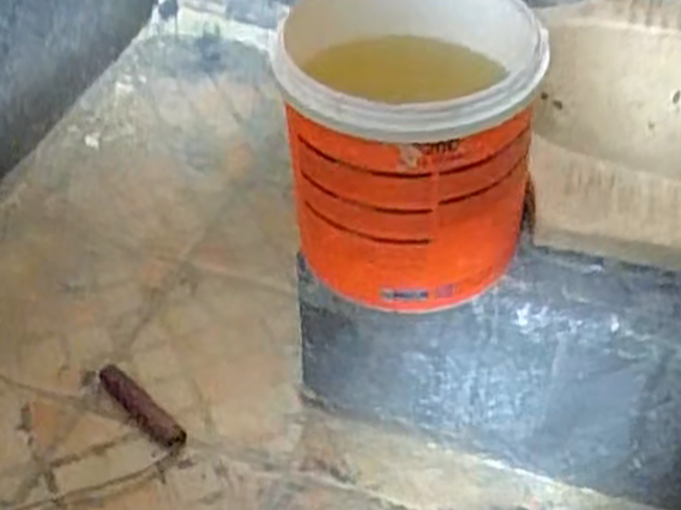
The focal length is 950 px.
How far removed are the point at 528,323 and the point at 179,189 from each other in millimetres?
529

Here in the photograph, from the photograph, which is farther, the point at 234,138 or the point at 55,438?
the point at 234,138

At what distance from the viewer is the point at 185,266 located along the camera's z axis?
103.6 centimetres

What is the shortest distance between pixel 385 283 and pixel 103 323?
36.7 cm

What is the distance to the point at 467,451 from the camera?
84.4 cm

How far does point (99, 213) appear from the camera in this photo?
42.29 inches

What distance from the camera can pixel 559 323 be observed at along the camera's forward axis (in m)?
0.721

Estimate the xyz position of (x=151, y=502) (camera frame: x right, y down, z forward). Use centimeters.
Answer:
(-16.3, 21.3, 82.3)

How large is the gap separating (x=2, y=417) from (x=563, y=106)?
60.8 centimetres

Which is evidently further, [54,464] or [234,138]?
[234,138]

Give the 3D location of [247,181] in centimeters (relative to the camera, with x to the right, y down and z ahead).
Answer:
(-10.9, -8.7, 112.0)

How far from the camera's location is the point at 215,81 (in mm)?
1259

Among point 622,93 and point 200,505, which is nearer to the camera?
point 200,505

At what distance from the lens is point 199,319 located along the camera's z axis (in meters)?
0.970

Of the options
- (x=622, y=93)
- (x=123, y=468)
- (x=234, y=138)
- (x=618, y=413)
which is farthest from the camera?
(x=234, y=138)

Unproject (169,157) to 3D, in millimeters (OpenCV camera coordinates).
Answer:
(-203, -117, 1143)

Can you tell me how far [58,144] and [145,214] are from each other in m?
0.163

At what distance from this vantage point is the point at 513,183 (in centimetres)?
66.5

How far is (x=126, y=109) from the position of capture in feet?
3.972

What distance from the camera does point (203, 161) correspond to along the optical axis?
115.3 centimetres

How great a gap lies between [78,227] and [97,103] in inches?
8.88

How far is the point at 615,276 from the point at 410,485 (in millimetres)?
263

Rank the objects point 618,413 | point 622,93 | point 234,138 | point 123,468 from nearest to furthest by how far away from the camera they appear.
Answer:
point 618,413
point 123,468
point 622,93
point 234,138
